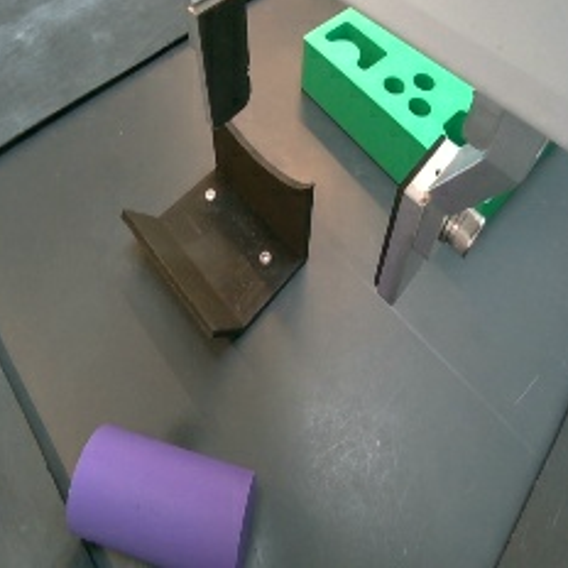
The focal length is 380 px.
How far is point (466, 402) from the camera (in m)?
0.288
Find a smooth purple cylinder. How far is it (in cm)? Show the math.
Position in the image: (153, 500)
Opposite edges: (75, 476), (245, 531)
Apparent span = sqrt((245 - 75)^2 + (531 - 476)^2) = 179 px
Real span ≈ 9.9 cm
Depth = focal length * real span / apparent span = 380 * 9.9 / 179 = 21.0 cm
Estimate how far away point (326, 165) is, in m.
0.397
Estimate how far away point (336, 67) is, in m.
0.389
